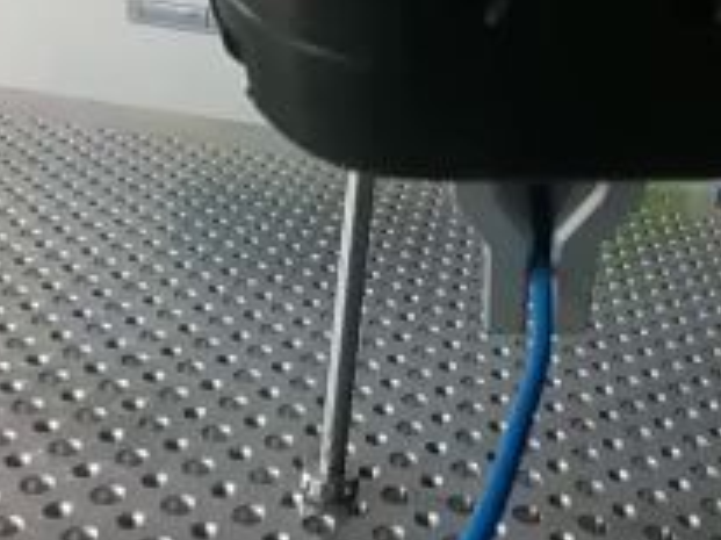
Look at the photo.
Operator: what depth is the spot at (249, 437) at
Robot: It's about 341 mm away.
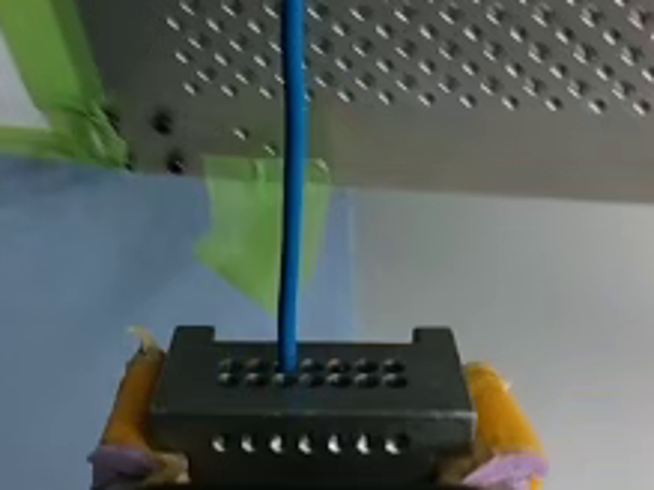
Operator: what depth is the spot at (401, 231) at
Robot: It's about 627 mm away.
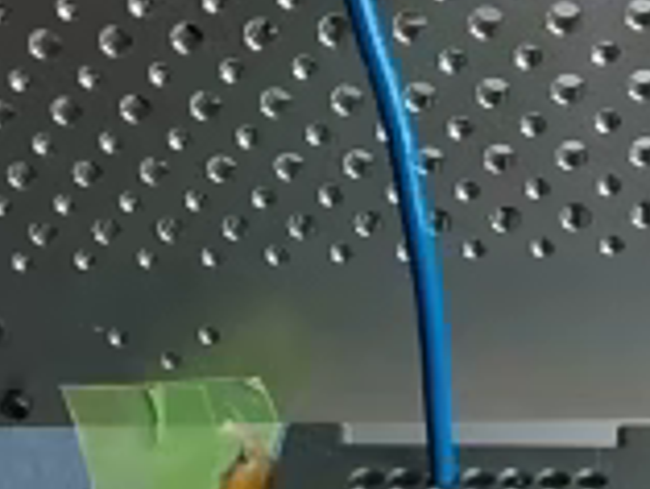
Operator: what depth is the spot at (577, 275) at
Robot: It's about 363 mm away.
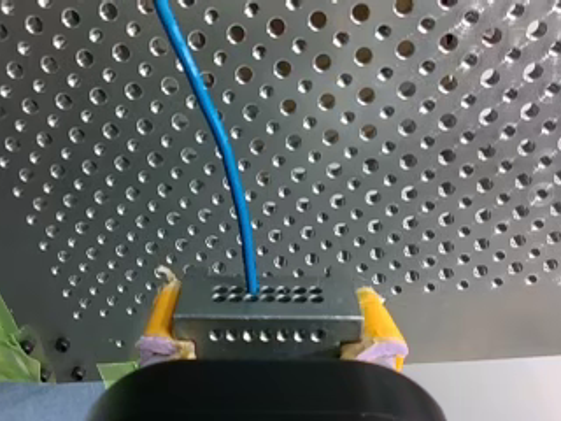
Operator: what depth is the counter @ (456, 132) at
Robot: It's about 284 mm away.
